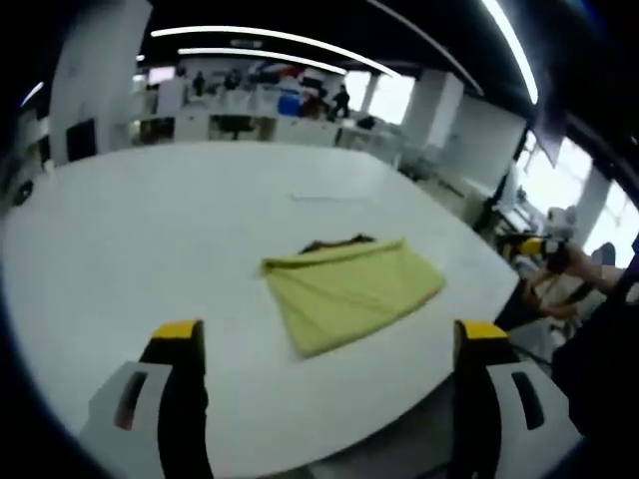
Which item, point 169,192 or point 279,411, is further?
point 169,192

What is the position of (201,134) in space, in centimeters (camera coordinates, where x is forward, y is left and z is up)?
(180.6, 135.9, 107.2)

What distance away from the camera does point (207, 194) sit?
1.694 feet

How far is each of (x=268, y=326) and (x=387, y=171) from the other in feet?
3.52

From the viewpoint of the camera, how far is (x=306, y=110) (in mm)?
2280

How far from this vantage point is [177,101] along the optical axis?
147.8 centimetres

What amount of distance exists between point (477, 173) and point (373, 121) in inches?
116.11

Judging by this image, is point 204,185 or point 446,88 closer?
point 204,185

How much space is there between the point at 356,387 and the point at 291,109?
8.790 ft

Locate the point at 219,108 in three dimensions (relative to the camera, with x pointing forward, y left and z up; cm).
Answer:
(189.8, 124.8, 144.6)

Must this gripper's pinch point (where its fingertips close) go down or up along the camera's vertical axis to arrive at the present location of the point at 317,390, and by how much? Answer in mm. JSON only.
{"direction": "down", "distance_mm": 156}

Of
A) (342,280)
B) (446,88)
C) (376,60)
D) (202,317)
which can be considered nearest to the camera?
(202,317)

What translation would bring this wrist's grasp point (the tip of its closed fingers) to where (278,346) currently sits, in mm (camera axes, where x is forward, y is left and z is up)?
(139, 67, -108)

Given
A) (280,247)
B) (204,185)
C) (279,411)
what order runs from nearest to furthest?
(279,411) < (280,247) < (204,185)

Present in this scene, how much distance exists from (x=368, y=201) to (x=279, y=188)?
1.021ft

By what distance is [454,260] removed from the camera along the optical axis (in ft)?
1.85

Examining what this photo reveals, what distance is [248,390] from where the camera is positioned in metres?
0.20

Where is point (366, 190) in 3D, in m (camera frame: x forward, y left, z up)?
(0.807, -0.153, 0.171)

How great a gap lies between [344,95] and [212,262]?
16.412ft

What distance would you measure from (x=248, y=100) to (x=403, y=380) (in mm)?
2565

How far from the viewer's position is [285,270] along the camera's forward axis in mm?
372

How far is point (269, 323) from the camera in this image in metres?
0.29

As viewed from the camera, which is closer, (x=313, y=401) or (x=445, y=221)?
(x=313, y=401)

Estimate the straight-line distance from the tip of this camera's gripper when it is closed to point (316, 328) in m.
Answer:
0.20

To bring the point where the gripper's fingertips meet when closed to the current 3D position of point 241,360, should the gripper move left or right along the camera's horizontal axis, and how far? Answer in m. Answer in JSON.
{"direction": "left", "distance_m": 0.113}

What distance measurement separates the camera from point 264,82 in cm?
506.5

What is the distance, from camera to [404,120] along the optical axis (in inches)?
167.07
